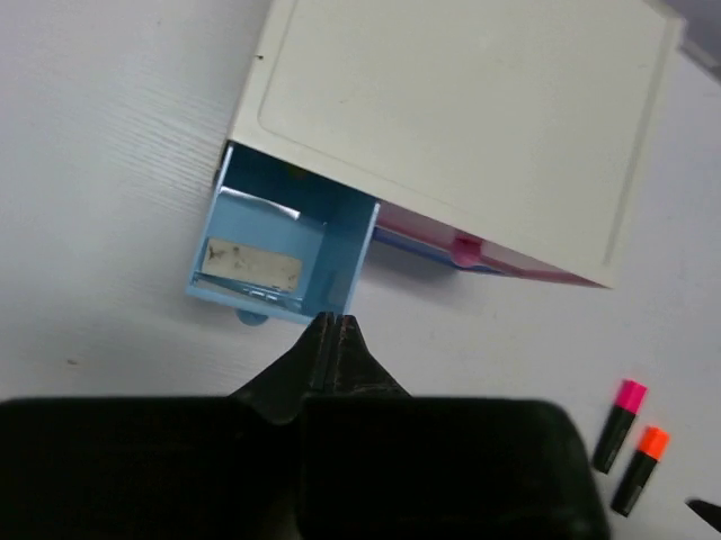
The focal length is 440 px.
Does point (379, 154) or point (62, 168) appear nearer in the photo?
point (379, 154)

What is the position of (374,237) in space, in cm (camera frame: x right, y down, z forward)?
(1.9, -3.0, 36.9)

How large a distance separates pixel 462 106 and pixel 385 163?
51 millimetres

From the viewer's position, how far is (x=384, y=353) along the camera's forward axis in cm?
38.8

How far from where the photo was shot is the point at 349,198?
247 mm

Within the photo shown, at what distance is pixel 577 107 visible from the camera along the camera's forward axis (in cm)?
24.1

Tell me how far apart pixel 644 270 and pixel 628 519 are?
0.289m

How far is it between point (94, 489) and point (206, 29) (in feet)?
1.193

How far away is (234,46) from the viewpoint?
0.331 metres

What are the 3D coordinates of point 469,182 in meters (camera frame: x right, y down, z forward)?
(0.059, -0.046, 0.221)

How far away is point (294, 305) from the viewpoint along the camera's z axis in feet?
0.854

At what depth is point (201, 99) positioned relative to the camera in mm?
325

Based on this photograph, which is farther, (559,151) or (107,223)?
(107,223)

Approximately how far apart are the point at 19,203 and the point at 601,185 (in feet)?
1.198

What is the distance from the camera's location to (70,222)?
301mm

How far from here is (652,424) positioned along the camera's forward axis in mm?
512

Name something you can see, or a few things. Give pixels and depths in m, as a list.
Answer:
- beige block (256, 266): 0.250 m

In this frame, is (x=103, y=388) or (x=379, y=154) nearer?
(x=379, y=154)
